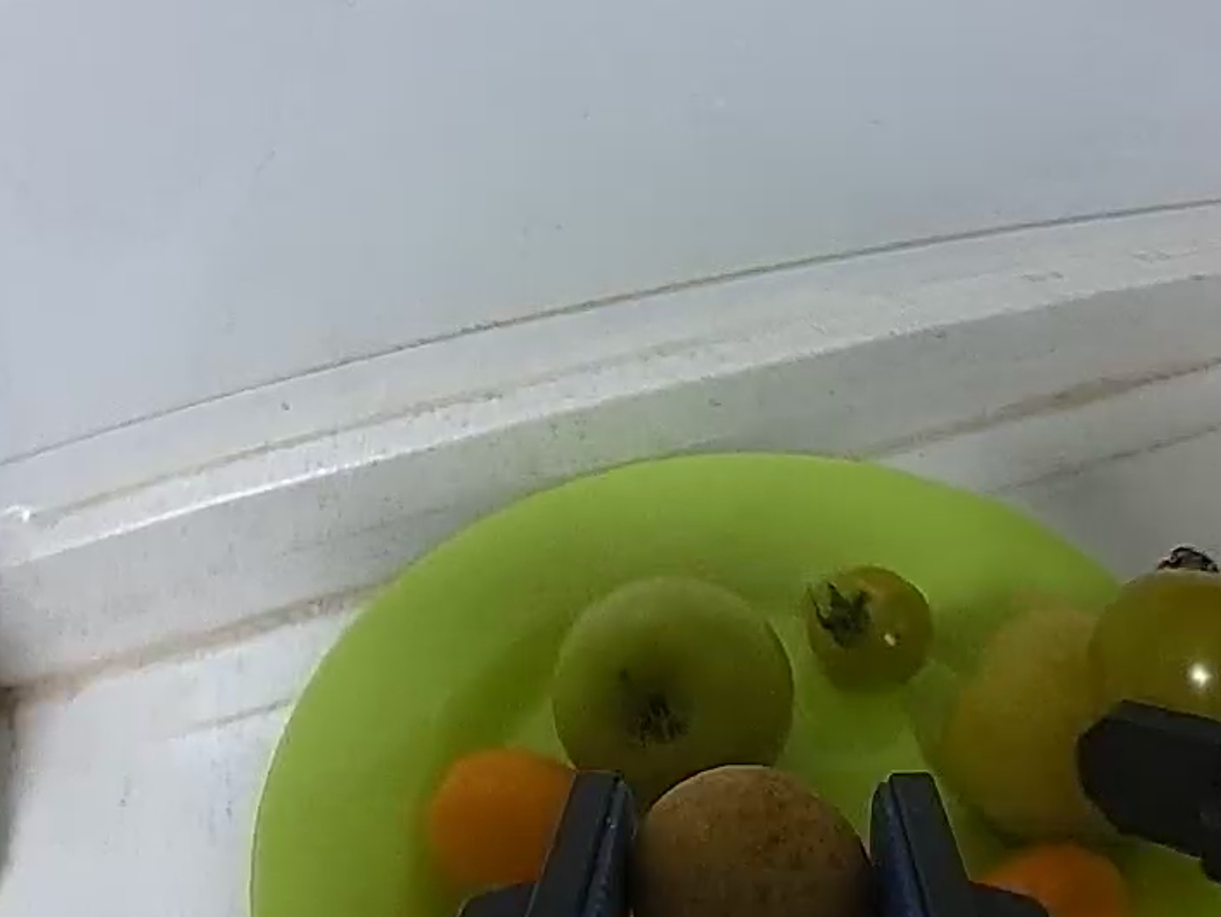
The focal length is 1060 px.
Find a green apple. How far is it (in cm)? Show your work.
Pixel: (671, 666)
Endpoints: (554, 719), (784, 648)
Size in the image = √((784 - 554)² + (719 - 648)²) = 241 px
True size ≈ 4.8 cm
Depth = focal length × true size / size in the image = 1060 × 4.8 / 241 = 21.1 cm
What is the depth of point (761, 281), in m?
0.28
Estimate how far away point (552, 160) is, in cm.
22.9
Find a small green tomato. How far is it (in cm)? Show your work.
Pixel: (867, 623)
Endpoints: (805, 629), (934, 629)
Size in the image = 934 - 805 = 129 px
True size ≈ 3.0 cm
Depth = focal length × true size / size in the image = 1060 × 3.0 / 129 = 24.7 cm
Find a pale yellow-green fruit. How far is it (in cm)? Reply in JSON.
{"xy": [1012, 725], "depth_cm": 20.1}
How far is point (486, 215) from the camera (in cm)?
23.2
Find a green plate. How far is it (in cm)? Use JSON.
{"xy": [346, 798], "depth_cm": 20.9}
